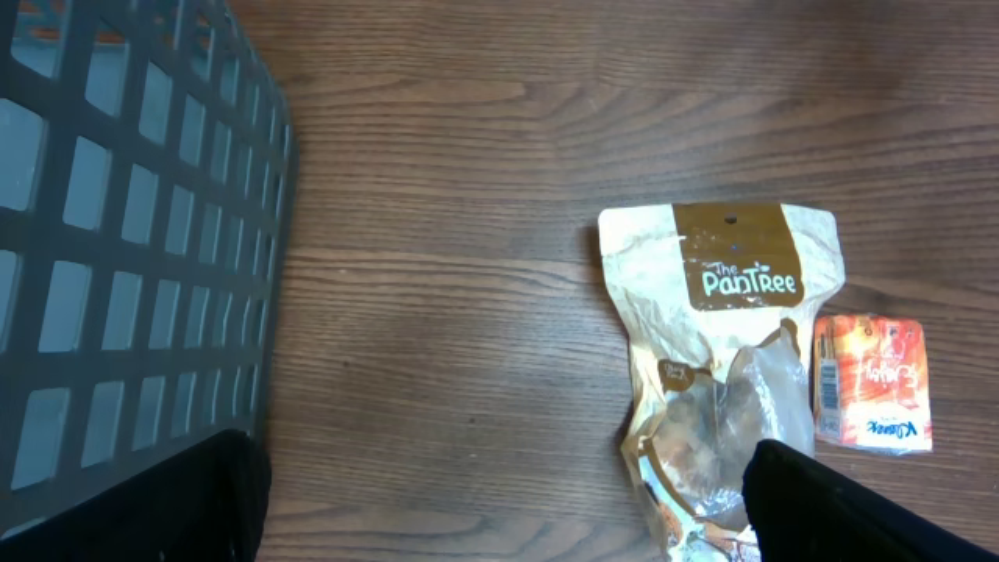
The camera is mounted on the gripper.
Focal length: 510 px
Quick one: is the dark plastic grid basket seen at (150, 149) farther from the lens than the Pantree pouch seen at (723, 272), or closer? closer
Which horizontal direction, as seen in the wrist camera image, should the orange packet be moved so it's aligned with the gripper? left
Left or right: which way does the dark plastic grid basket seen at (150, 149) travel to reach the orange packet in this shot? right
